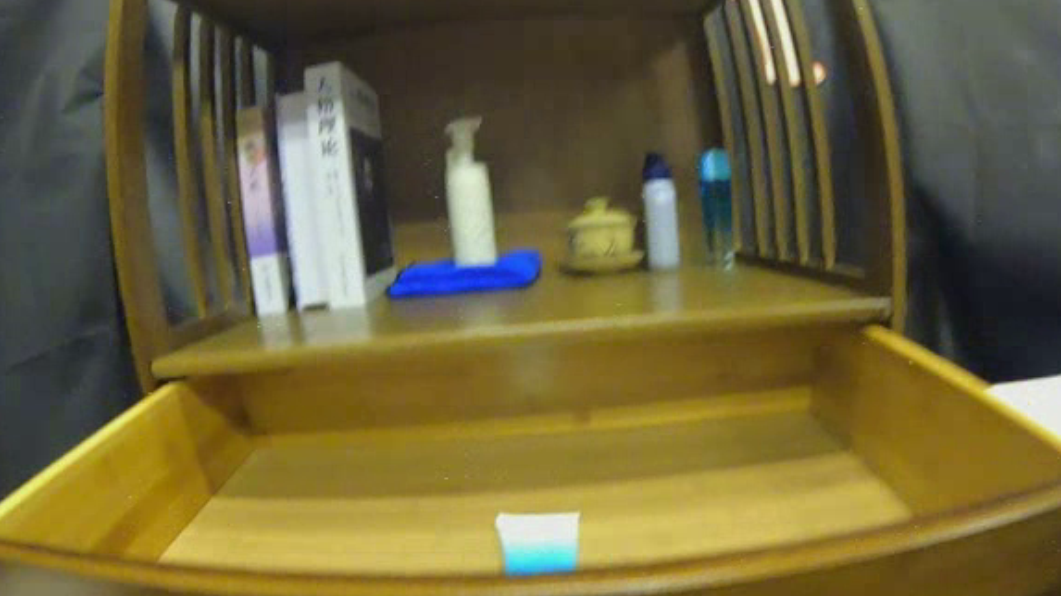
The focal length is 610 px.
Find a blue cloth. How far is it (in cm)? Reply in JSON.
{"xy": [428, 280], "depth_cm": 56.5}
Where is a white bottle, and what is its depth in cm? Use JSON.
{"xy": [469, 173], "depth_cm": 56.7}
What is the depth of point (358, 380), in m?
0.480
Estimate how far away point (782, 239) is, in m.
0.517
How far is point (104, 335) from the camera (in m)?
0.876
